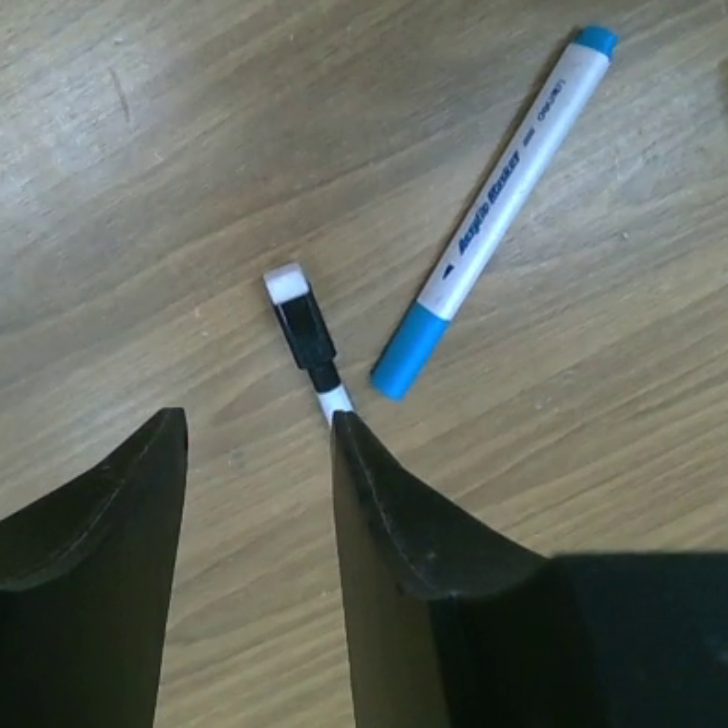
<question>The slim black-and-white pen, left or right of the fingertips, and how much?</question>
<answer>Right 1.0 centimetres.</answer>
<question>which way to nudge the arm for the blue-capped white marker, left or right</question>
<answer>Right.</answer>
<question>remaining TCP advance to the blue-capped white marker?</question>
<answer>8.2 centimetres.</answer>
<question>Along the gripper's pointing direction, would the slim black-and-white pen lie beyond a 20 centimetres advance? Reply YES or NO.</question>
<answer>NO.</answer>
